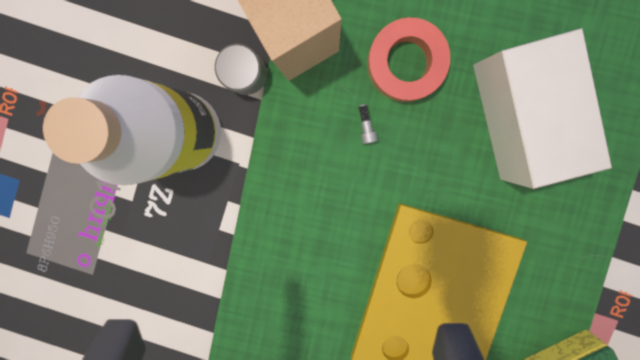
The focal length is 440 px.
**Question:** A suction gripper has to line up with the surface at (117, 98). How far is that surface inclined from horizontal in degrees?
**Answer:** 59°.

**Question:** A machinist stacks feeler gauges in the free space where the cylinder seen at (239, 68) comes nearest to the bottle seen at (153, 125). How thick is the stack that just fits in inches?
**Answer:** 0.8 inches.

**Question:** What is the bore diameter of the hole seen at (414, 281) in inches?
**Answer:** 1.1 inches.

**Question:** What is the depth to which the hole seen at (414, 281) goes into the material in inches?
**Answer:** 0.3 inches.

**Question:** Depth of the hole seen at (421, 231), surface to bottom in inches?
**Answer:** 0.2 inches.

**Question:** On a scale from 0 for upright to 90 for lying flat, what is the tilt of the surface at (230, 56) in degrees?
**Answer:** 90°.

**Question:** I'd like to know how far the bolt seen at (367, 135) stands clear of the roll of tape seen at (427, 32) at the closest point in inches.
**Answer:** 0.5 inches.

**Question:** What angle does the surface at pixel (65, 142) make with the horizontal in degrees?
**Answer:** 0°.

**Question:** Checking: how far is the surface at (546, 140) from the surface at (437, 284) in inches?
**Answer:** 5.2 inches.

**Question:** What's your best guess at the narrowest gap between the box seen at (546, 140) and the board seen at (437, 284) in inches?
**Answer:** 1.5 inches.

